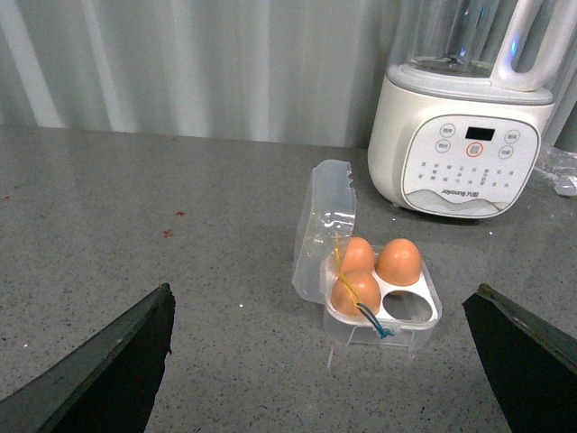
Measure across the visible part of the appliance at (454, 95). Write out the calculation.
True span ≈ 19.5 cm
Opposite edges: (384, 80), (548, 117)
Span in pixels = √((548 − 384)² + (117 − 80)²) = 168 px
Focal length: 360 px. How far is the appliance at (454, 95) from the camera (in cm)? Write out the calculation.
Depth = focal length × true span ÷ span in pixels = 360 × 19.5 ÷ 168 = 41.8 cm
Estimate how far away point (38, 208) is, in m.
0.475
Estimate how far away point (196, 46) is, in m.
0.637
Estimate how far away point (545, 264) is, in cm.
42.7
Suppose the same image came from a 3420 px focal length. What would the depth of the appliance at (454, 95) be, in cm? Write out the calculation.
Depth = focal length × true span ÷ span in pixels = 3420 × 19.5 ÷ 168 = 397.0 cm
